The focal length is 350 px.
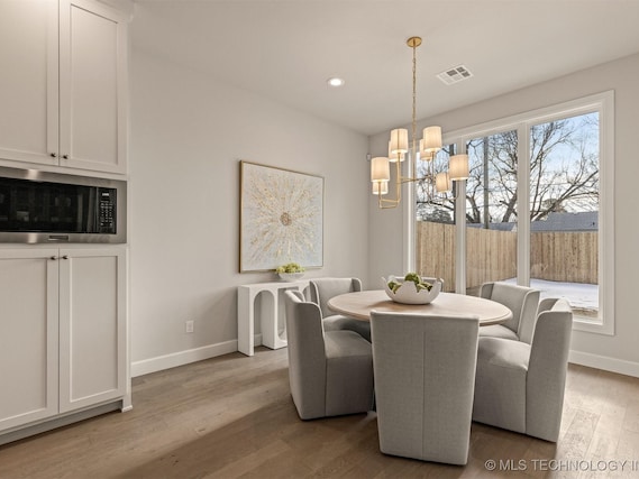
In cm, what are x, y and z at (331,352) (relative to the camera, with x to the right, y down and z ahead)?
(8, 72, 220)

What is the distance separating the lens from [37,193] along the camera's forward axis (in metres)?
2.05

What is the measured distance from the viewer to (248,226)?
3.70 m

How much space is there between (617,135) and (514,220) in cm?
114

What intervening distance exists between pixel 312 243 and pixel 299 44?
2.23 meters

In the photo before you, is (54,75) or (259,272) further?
(259,272)

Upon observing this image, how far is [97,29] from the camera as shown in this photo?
2233 millimetres

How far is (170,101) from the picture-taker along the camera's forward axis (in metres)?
3.19

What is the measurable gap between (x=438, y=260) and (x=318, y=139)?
221cm

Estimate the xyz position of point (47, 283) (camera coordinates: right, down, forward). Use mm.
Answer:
(-1568, 253, 2053)

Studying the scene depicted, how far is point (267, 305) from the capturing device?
372 cm

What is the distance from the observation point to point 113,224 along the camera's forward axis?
90.3 inches

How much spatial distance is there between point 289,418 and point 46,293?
5.33 ft

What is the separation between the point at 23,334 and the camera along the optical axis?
199 cm

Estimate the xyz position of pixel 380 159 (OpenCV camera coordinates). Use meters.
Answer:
(0.47, -0.61, 2.61)

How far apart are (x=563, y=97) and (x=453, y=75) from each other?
1113 millimetres

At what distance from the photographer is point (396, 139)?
2481mm

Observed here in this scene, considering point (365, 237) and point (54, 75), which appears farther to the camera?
point (365, 237)

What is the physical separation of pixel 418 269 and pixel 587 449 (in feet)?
9.48

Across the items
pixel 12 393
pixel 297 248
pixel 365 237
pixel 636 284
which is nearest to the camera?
pixel 12 393

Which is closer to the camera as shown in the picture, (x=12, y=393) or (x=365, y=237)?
(x=12, y=393)

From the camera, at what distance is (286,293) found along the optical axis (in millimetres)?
2349

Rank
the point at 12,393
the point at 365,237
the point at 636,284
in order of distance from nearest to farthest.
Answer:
the point at 12,393 < the point at 636,284 < the point at 365,237
